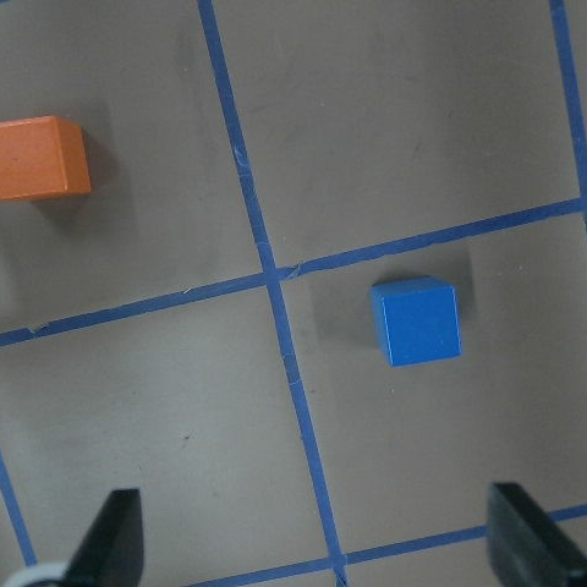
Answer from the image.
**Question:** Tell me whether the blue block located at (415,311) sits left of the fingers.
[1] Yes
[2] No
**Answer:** 2

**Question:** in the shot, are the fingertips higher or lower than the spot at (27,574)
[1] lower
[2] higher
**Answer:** 2

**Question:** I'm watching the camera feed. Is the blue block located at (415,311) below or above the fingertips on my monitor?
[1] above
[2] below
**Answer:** 1

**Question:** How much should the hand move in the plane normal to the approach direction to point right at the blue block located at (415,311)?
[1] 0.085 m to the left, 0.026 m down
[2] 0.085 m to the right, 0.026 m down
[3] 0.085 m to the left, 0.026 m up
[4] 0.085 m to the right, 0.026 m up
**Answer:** 4

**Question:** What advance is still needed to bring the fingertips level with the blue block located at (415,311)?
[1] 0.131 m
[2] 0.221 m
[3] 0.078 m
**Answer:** 2

